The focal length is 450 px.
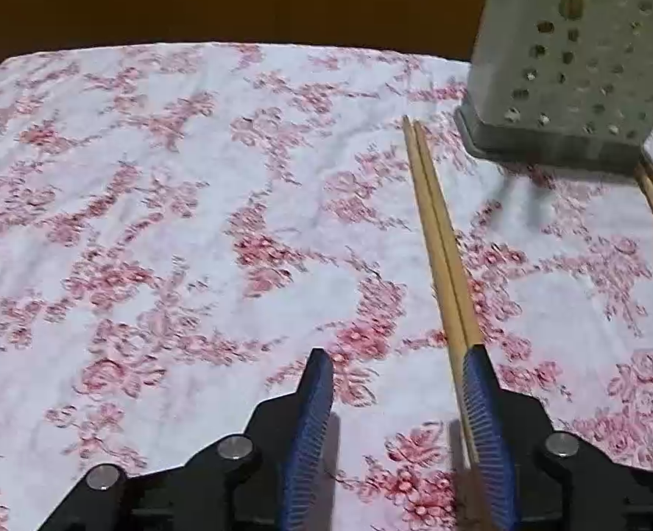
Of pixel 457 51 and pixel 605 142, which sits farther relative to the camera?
pixel 457 51

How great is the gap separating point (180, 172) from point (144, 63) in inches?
6.44

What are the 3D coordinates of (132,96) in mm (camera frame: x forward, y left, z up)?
(292, 145, 118)

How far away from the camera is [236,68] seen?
322mm

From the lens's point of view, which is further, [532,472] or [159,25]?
[159,25]

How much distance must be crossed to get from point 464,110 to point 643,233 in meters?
0.142

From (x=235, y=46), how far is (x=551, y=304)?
0.321 m

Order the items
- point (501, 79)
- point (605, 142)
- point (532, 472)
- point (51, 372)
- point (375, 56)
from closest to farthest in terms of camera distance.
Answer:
1. point (532, 472)
2. point (51, 372)
3. point (501, 79)
4. point (605, 142)
5. point (375, 56)

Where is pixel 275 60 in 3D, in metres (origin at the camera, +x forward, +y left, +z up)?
(0.335, 0.045, 0.161)

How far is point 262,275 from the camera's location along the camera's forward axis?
7.66 inches

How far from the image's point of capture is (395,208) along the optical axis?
22.6 cm

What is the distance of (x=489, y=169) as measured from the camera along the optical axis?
0.254m

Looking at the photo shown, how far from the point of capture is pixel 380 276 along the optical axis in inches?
7.76

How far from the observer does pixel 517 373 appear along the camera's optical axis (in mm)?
166

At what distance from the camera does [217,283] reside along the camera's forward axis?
19.0 centimetres

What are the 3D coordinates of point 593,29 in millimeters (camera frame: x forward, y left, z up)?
(187, -138, 127)

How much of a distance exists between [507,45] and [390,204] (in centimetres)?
10.7

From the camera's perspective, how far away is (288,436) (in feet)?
0.278

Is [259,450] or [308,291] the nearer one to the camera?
[259,450]

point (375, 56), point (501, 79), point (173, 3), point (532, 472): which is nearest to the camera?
point (532, 472)

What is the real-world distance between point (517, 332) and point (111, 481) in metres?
0.162

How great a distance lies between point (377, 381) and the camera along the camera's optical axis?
0.164m

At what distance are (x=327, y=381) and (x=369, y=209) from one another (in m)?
0.126
